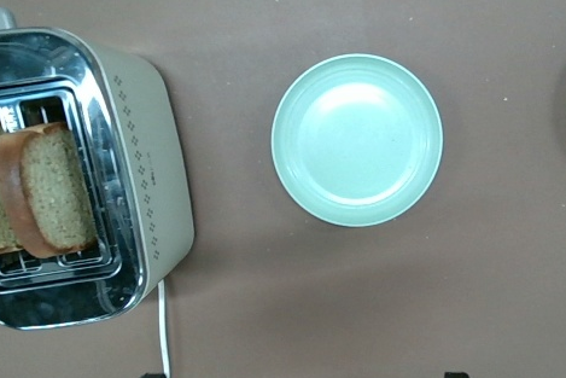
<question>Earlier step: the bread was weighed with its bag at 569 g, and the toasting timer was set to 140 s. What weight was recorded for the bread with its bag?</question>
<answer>The recorded weight was 569 g.</answer>
<question>need distance the mint-green plate seen at 357,141 to the toaster seen at 146,170</question>
<answer>Approximately 24.3 centimeters</answer>
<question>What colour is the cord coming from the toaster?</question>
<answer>The cord is white.</answer>
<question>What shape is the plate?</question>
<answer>The plate is round.</answer>
<question>From this photo, how wide is the mint-green plate seen at 357,141?</question>
<answer>Approximately 19.9 centimeters</answer>
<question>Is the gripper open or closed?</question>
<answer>The gripper is open, with its two dark tips far apart at the bottom edge.</answer>
